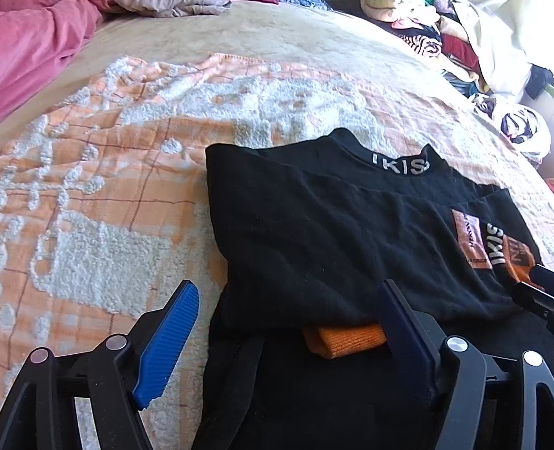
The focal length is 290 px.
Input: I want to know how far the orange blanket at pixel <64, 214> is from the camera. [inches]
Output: About 7.6 inches
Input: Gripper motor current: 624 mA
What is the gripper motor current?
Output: The gripper motor current is 624 mA.
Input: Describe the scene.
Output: A black garment with white lettering lies partly folded on a bed, with a bit of orange fabric sticking out from under it. The bed has an orange and white patterned cover, with pink fabric at the upper left and a pile of assorted clothes at the upper right. Black gripper parts with blue pads are visible in the foreground.
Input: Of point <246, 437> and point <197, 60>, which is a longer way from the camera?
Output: Point <197, 60>
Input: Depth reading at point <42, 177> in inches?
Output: About 8.0 inches
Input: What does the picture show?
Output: A partly folded black garment on a bed with an orange and white patterned cover, with robotic grippers in front of it.
